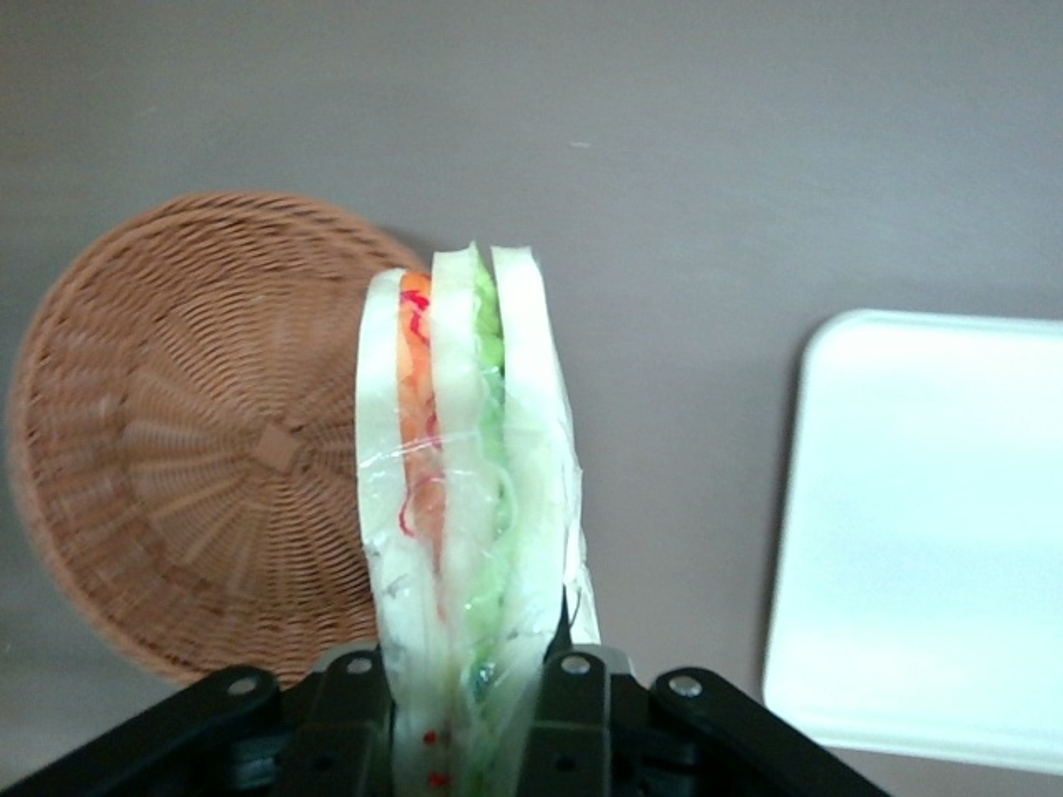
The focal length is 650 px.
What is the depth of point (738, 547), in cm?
39.4
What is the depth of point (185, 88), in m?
0.387
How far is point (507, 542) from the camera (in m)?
0.126
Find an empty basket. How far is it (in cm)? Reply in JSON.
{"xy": [200, 482], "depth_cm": 40.2}
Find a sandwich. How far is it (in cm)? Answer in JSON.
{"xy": [469, 498], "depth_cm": 13.0}
